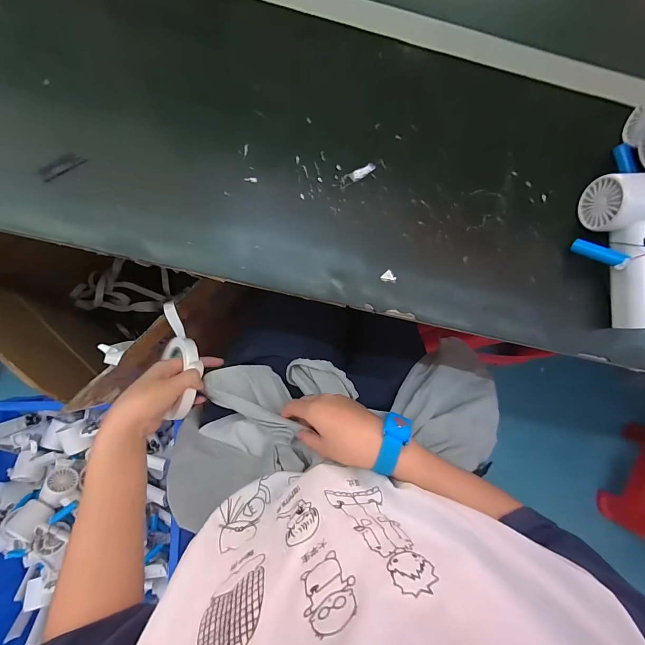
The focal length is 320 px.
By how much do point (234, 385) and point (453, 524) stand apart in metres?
0.274

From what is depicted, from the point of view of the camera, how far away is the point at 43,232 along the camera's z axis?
31.0 cm

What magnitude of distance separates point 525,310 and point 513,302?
1.5cm

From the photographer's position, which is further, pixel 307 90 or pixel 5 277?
pixel 5 277

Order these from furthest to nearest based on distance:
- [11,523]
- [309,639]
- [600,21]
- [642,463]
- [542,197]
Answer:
[600,21]
[642,463]
[11,523]
[542,197]
[309,639]

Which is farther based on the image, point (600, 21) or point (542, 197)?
point (600, 21)

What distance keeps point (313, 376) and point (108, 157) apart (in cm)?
33.9

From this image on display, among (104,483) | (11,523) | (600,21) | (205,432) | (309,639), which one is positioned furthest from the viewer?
(600,21)

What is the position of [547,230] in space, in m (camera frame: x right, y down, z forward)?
(0.247, -0.101, 0.356)

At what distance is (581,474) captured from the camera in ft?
4.212

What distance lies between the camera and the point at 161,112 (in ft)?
1.094

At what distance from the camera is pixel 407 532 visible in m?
0.250

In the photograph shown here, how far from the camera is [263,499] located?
344mm

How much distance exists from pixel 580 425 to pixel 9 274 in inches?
68.85

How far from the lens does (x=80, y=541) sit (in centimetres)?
30.0

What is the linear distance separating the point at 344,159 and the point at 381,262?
0.117 meters

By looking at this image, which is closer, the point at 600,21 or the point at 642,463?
the point at 642,463

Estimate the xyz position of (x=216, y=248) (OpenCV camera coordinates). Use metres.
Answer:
(-0.106, -0.074, 0.325)

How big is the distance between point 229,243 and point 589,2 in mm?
1908

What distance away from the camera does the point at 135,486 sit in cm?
33.9

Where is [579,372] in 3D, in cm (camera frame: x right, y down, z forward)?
(85.9, 16.7, 108.5)

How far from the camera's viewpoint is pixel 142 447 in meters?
0.353

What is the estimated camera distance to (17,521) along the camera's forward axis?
642mm
